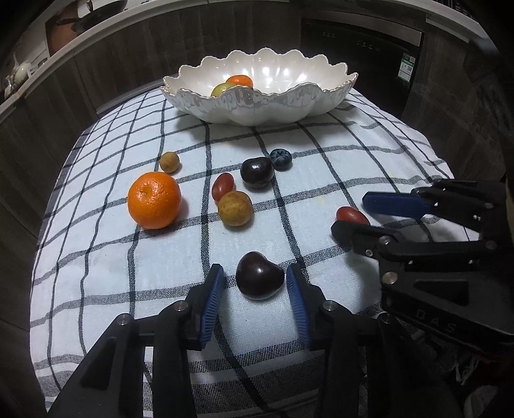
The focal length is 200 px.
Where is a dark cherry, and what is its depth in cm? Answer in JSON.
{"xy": [259, 279], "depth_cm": 10.6}
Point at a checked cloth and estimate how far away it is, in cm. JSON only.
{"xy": [106, 276], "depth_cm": 12.7}
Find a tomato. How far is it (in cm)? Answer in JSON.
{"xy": [351, 214], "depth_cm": 13.2}
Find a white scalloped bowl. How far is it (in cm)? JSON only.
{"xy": [257, 106], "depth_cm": 16.8}
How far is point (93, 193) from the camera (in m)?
0.184
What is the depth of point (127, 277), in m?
0.127
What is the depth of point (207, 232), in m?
0.147
